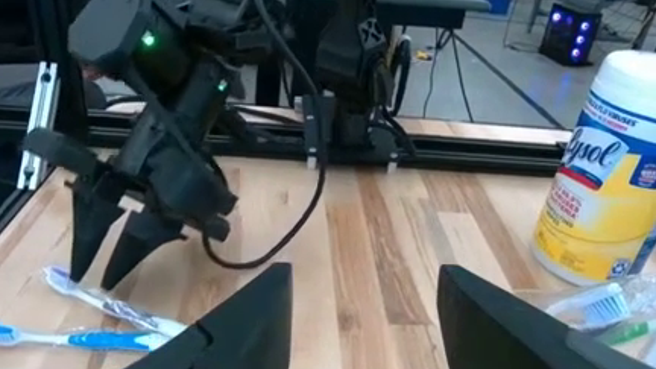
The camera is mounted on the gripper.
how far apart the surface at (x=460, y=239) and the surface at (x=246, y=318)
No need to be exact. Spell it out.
Forty-nine centimetres
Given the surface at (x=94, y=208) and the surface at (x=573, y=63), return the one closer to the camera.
The surface at (x=94, y=208)
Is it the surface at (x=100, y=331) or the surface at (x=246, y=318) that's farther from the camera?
The surface at (x=100, y=331)
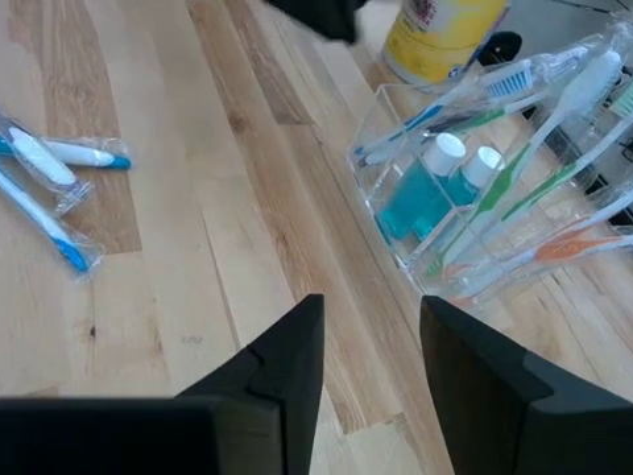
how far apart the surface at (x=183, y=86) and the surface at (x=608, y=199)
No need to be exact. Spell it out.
Thirty-four centimetres
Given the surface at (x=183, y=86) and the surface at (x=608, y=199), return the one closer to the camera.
The surface at (x=608, y=199)
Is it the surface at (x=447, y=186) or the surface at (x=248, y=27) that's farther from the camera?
The surface at (x=248, y=27)
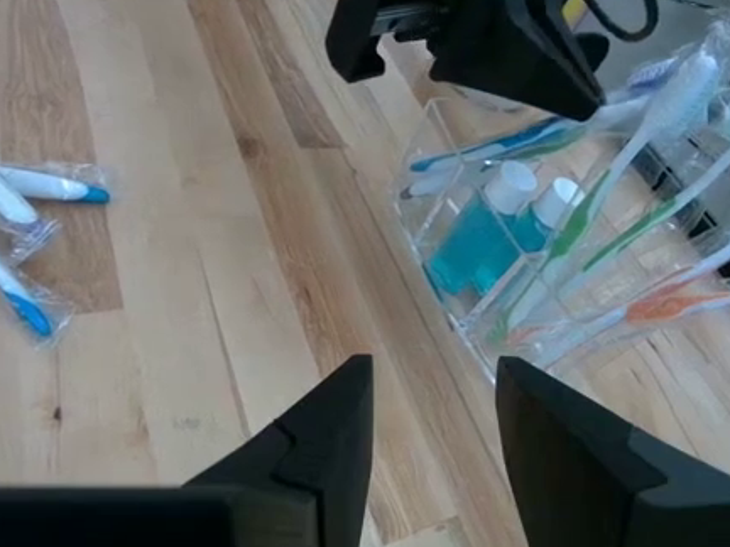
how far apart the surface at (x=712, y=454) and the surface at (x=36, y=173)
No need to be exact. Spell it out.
Forty-four centimetres
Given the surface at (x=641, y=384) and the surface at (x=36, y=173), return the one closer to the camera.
The surface at (x=36, y=173)
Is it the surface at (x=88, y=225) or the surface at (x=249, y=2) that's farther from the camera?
The surface at (x=249, y=2)
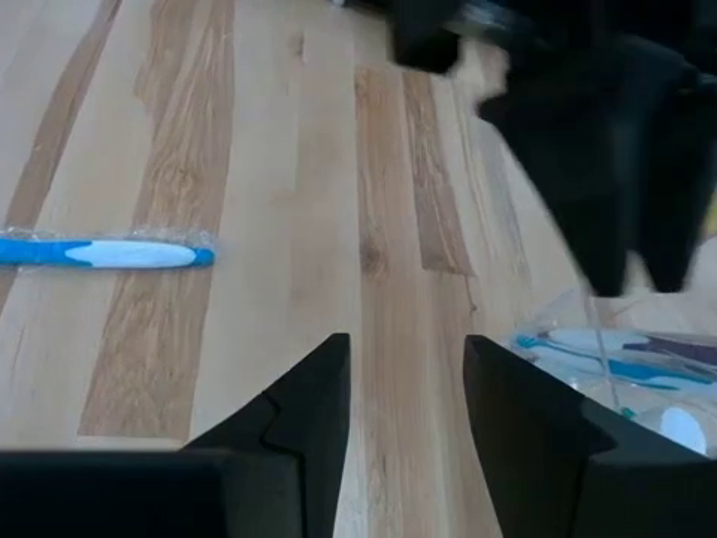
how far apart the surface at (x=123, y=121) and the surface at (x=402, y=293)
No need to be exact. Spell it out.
Twenty centimetres
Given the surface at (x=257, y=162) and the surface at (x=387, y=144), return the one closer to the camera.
The surface at (x=257, y=162)
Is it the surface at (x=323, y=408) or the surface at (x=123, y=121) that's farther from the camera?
The surface at (x=123, y=121)
